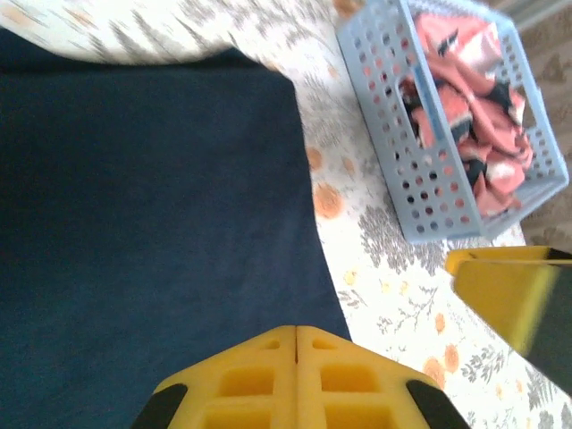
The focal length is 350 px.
(1) Please tell me the depth of the basket at (x=474, y=117) as seen from the camera. (in inches) Round it.
Solution: 13 inches.
(2) Pick the farther one: pixel (x=230, y=79) or pixel (x=469, y=55).
Solution: Pixel (x=469, y=55).
(3) What depth does the camera see pixel (x=232, y=295) at in inches? Round it.
Solution: 8 inches.
(4) Determine whether pixel (x=400, y=345) is positioned farther from the camera than pixel (x=494, y=307). Yes or no?
Solution: Yes.
(5) Compute the depth of pixel (x=521, y=89) in camera coordinates. (in inches) Round it.
Solution: 20 inches.
(6) Along the viewing direction, how far away is pixel (x=421, y=16) in inches? Round it.
Solution: 15 inches.
(7) How far is pixel (x=494, y=307) away from the basket at (x=474, y=117) in inches? Round it.
Solution: 10 inches.
(8) How far from pixel (x=421, y=16) is pixel (x=469, y=55) in inches? Round it.
Solution: 4 inches.
